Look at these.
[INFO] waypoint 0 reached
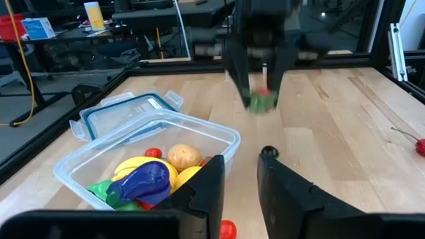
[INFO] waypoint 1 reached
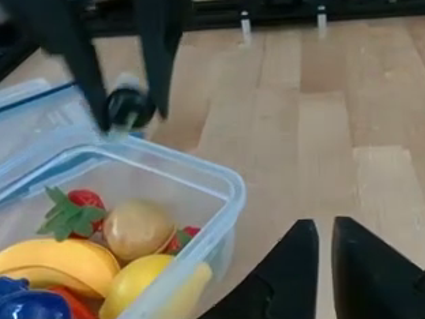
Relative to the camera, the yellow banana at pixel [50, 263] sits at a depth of 27.6 cm.
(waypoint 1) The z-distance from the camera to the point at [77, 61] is 23.1 cm.
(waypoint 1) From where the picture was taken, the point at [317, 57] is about 51.9 cm away.
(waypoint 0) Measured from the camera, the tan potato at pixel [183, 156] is 32.1 cm away.
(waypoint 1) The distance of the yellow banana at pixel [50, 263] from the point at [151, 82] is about 12.9 cm.
